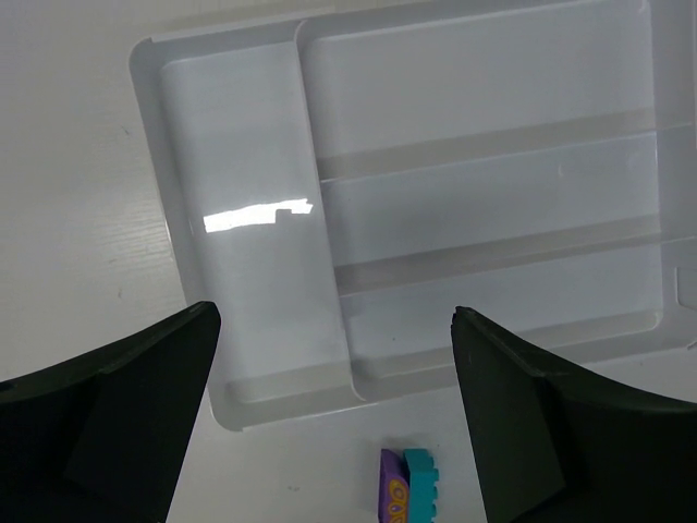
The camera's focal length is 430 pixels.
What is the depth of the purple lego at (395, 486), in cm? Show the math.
Actual size ≈ 2.2 cm
Edges: (380, 485), (408, 487)
Size in pixels = sqrt((408 - 380)^2 + (487 - 485)^2) = 28 px
Depth = focal length * actual size / size in pixels = 430 * 2.2 / 28 = 33.8 cm
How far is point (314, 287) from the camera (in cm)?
33.1
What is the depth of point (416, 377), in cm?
33.4
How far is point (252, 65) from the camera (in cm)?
30.4
